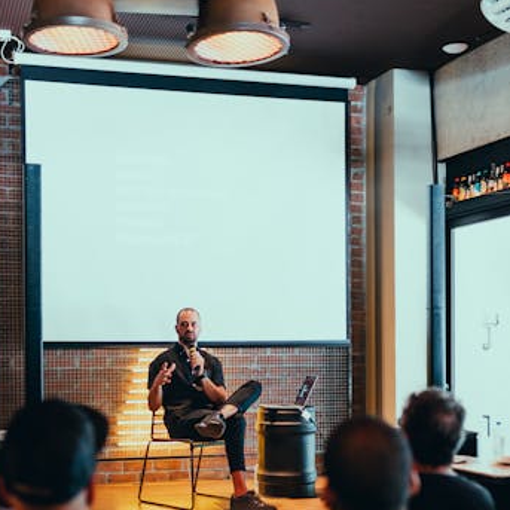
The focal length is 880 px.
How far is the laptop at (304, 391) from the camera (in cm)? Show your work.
Opposite edges: (311, 375), (300, 407)
Actual size ≈ 21.9 cm
Size in pixels = √((311 − 300)² + (407 − 375)²) = 34 px
Depth = focal length × actual size / size in pixels = 880 × 21.9 / 34 = 566.8 cm
